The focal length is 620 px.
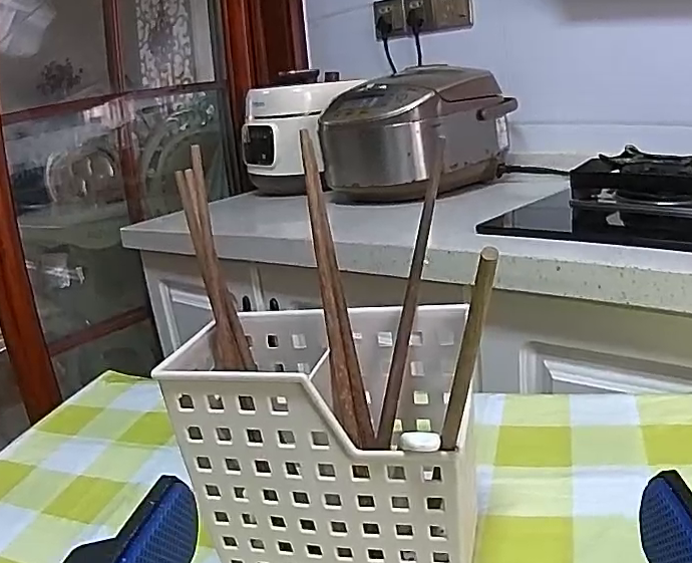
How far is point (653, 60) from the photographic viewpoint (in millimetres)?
970

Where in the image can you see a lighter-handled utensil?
(471, 339)

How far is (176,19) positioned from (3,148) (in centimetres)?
55.4

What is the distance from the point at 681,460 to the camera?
38.3 cm

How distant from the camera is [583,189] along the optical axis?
0.769 meters

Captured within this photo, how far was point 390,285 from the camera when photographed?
29.99 inches

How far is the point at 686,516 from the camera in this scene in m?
0.086

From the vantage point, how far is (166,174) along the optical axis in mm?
1457

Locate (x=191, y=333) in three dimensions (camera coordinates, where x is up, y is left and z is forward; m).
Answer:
(-0.097, 0.298, 1.162)

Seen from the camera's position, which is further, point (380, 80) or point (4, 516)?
point (380, 80)

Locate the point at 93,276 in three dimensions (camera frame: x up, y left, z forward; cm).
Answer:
(1.7, 57.2, 132.4)

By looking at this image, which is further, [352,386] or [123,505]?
[123,505]

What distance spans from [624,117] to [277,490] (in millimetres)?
1014

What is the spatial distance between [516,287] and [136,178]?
3.446 ft

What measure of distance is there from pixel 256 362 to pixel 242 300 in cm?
64.5

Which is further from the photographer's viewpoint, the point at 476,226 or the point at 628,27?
the point at 628,27

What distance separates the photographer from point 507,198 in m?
0.924

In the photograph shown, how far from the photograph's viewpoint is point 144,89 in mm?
1374
